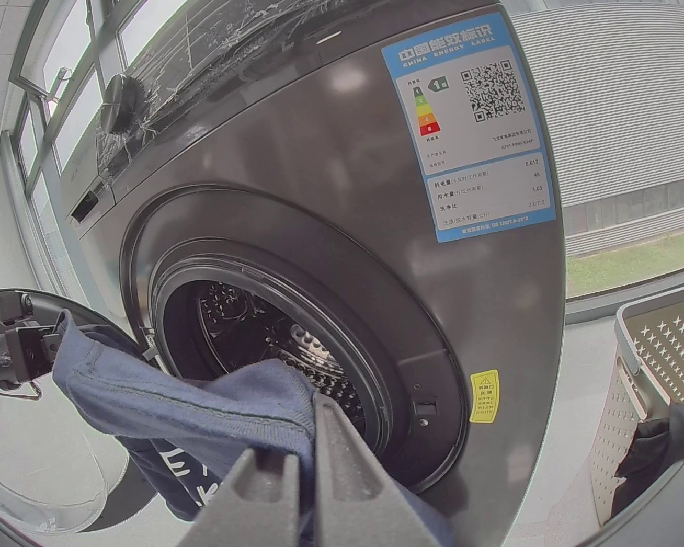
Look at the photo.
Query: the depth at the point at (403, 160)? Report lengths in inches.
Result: Approximately 5.5 inches.
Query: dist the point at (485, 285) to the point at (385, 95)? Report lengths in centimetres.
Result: Just about 12.0 centimetres.
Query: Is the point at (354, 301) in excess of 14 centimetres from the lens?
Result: yes
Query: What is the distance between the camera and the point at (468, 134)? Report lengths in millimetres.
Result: The camera is 124 millimetres from the point at (468, 134).
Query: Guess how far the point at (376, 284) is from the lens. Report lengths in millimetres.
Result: It's about 182 millimetres away.
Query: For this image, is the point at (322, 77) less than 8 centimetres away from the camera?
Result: no
